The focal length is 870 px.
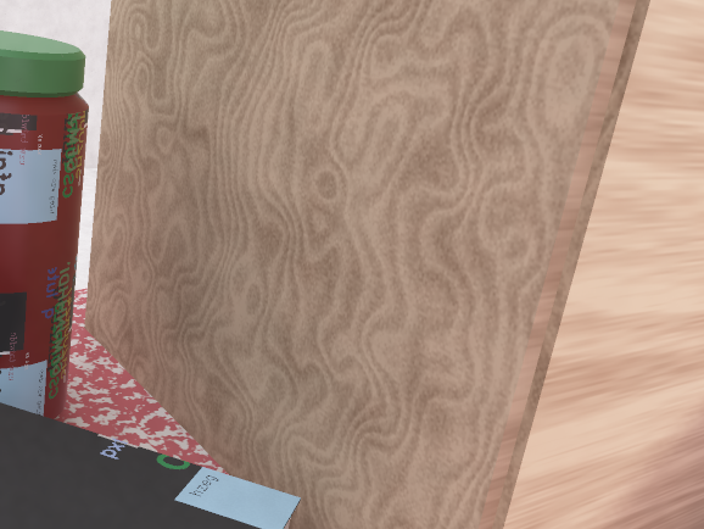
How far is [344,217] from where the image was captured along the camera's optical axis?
0.274 metres

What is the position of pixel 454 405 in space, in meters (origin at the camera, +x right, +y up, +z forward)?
(0.029, -0.039, 0.242)

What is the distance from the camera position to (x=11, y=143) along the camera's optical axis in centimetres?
28.8

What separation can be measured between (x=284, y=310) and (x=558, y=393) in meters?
0.107

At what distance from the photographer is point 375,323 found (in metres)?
0.265

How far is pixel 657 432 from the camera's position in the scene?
27.7cm

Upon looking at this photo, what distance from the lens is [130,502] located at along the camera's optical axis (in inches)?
10.35

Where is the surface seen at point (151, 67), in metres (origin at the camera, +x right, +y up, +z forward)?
(-0.085, 0.084, 0.366)

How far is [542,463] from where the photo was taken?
0.240 metres

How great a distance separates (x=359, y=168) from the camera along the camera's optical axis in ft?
0.874

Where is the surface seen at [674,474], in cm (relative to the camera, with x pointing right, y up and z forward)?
(11.0, -7.2, 29.8)

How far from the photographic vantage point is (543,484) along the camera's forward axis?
0.244 m

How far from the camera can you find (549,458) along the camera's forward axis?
24.1cm
